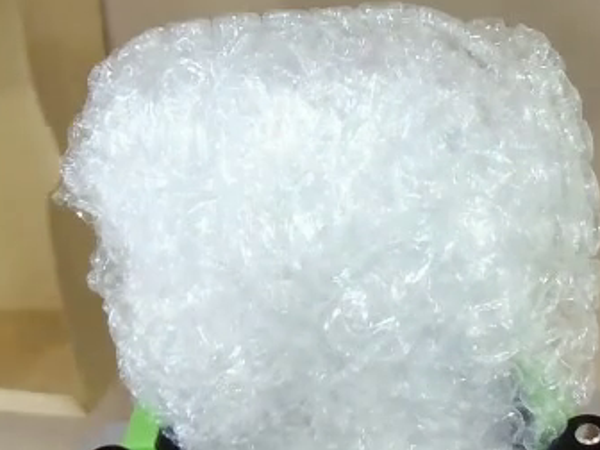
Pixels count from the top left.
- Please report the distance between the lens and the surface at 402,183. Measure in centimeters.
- It's about 9.9 cm away.
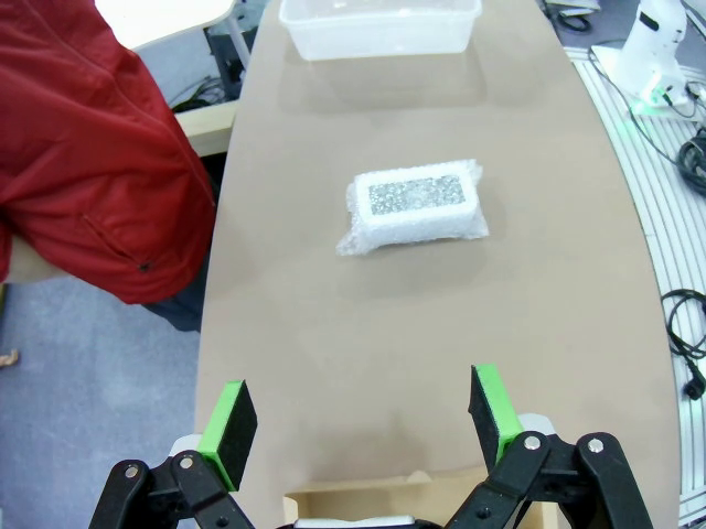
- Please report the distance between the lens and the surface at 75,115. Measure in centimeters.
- It's about 37.2 cm away.
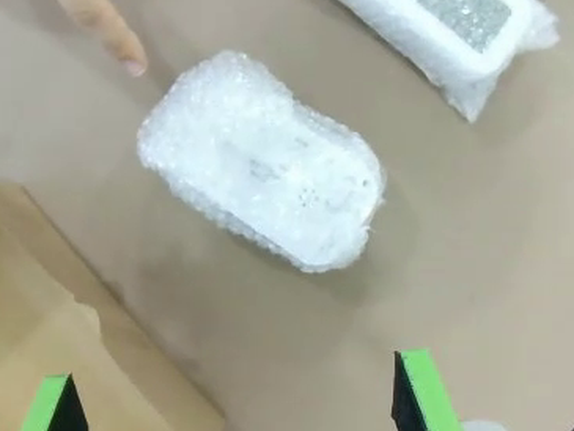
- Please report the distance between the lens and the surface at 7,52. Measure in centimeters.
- It's about 40.0 cm away.
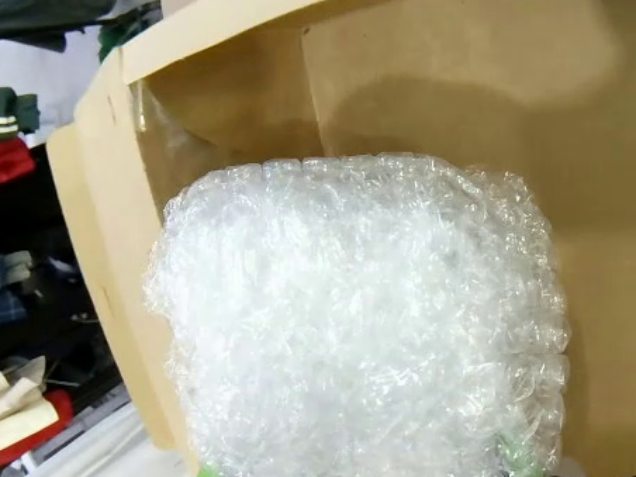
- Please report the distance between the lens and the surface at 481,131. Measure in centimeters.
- It's about 16.9 cm away.
